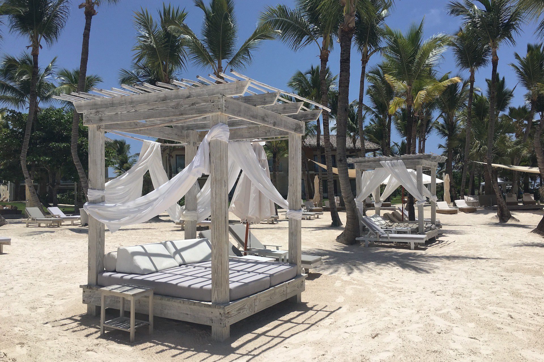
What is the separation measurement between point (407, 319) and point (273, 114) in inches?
122

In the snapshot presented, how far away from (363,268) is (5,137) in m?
20.0

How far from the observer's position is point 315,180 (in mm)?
25375

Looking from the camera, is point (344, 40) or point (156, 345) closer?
point (156, 345)

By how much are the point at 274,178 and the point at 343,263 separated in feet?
76.8

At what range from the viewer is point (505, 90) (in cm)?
2786

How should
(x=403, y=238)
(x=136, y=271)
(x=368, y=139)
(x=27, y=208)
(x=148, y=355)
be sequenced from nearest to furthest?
(x=148, y=355)
(x=136, y=271)
(x=403, y=238)
(x=27, y=208)
(x=368, y=139)

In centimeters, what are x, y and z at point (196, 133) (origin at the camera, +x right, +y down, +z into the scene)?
(-128, -81, 698)

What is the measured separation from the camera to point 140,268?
17.0ft

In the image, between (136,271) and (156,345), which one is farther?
(136,271)

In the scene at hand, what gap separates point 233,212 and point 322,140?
93.2ft

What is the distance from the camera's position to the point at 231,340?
4.39 m

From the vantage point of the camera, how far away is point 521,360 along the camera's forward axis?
3.81 meters

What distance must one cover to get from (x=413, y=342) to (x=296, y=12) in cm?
1300

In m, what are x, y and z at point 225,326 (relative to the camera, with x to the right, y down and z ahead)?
(-0.49, 1.54, 4.33)

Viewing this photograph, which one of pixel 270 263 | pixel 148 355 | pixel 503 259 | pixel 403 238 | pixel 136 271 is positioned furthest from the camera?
pixel 403 238

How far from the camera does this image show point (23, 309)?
215 inches

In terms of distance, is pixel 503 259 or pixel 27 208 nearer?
pixel 503 259

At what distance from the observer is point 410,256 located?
9.53 metres

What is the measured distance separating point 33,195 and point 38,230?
16.9 ft

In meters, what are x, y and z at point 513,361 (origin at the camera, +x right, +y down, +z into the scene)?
(2.23, 1.67, 3.79)

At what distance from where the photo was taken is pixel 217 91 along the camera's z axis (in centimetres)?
446

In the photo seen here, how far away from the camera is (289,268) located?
567 centimetres
